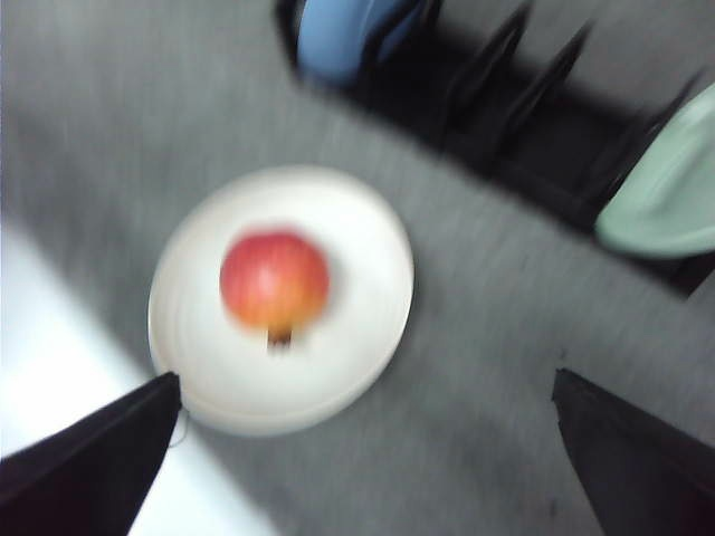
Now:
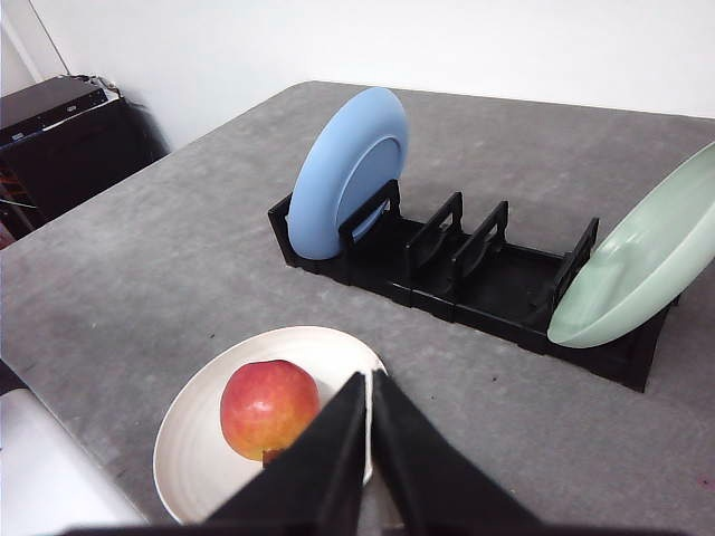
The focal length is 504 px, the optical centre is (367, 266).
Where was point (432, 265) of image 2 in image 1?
[474, 103]
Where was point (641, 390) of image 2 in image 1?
[685, 298]
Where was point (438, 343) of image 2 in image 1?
[467, 208]
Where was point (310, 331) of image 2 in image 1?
[320, 177]
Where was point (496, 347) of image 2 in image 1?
[533, 222]
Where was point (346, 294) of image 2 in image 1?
[365, 125]
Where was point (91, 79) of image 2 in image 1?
out of view
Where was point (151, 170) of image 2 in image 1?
out of view
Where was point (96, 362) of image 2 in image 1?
[73, 177]
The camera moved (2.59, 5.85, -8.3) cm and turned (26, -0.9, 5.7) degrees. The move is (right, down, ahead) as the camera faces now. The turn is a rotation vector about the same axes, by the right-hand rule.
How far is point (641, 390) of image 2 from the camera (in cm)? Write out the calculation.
In image 1: (685, 298)
Lens distortion: small
Corrected for the turn = (685, 298) rotated by (-26, 0.9, -5.7) degrees = (753, 514)
Parallax in y = 514 − 390 = 124 px
Pixels from centre = 514 − 266 = 248 px
Depth = (focal length × move down − pixels from centre × move ahead) ÷ parallax = (504 × 5.85 − 248 × (-8.3)) ÷ 124 = (2948.4 − (-2058.4)) ÷ 124 = 5006.8 ÷ 124 = 40.4 cm
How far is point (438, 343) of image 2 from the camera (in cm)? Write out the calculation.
In image 1: (467, 208)
Lens distortion: small
Corrected for the turn = (467, 208) rotated by (-26, 0.9, -5.7) degrees = (486, 433)
Parallax in y = 433 − 343 = 90 px
Pixels from centre = 433 − 266 = 167 px
Depth = (focal length × move down − pixels from centre × move ahead) ÷ parallax = (504 × 5.85 − 167 × (-8.3)) ÷ 90 = (2948.4 − (-1386.1)) ÷ 90 = 4334.5 ÷ 90 = 48.2 cm
